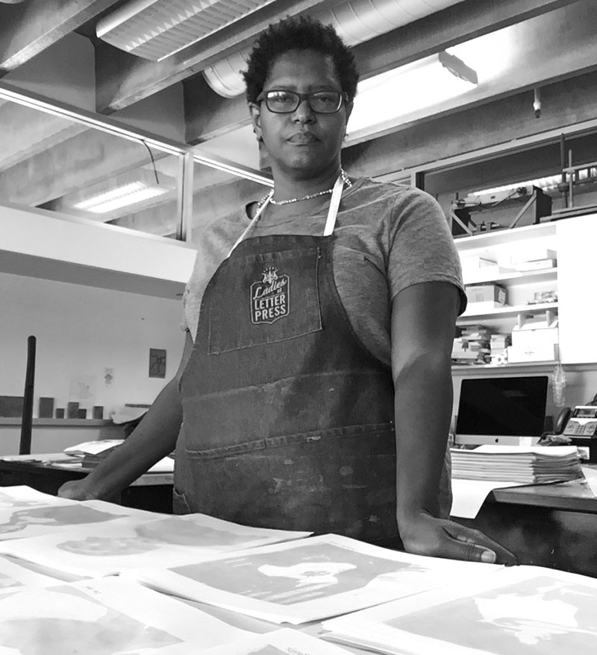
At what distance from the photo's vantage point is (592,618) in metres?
0.51

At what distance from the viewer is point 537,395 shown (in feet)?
14.0

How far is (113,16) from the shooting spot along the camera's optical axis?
11.8ft

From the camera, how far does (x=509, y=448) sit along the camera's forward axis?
6.58 ft

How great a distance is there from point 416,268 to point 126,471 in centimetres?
57

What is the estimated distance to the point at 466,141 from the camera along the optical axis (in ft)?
16.7

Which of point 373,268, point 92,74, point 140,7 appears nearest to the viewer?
point 373,268

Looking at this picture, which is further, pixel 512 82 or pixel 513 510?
pixel 512 82

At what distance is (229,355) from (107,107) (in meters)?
4.16

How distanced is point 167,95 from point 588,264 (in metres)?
3.15

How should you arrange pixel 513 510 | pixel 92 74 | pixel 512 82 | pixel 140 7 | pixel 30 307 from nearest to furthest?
pixel 513 510, pixel 140 7, pixel 512 82, pixel 92 74, pixel 30 307

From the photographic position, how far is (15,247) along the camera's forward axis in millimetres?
4637

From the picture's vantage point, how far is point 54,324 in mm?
6168

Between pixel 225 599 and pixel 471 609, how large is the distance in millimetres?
178

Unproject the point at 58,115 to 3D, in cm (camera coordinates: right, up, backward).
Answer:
(-161, 142, -493)

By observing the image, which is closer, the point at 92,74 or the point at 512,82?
the point at 512,82

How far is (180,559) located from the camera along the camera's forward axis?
0.70 m

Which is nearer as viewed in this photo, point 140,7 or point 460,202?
point 140,7

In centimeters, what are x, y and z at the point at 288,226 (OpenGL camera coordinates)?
(-2, 16, -117)

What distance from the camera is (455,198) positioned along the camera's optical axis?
5473 millimetres

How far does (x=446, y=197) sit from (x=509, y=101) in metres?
0.97

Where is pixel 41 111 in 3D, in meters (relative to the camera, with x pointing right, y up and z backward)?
(-1.74, 1.47, -5.00)

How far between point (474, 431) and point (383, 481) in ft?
11.8
